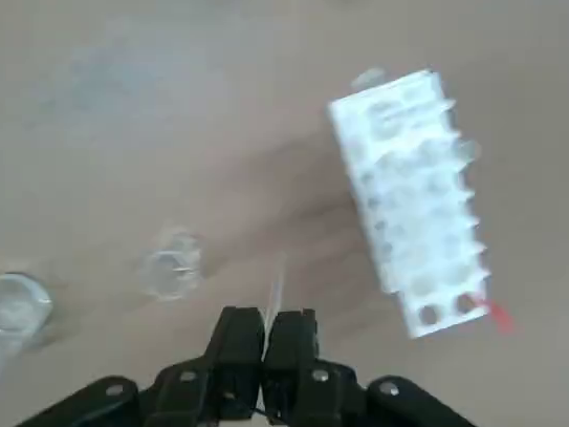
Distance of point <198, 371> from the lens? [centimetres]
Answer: 10.4 cm
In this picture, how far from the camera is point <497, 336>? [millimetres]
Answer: 491 mm
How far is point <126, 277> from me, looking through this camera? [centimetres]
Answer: 44.3 cm
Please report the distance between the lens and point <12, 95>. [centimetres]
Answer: 38.7 cm
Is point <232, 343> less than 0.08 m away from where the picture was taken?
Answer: No
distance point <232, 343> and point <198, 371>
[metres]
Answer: 0.017 m
